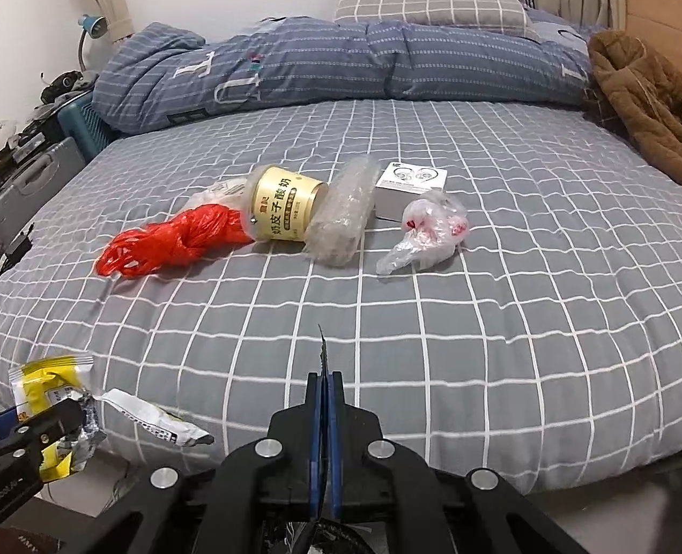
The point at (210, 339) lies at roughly 26 cm from the camera.
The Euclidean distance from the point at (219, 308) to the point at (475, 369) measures 23 cm.
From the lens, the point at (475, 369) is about 22 cm away.
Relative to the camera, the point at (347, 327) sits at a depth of 26 cm.
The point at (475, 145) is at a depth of 51 cm.
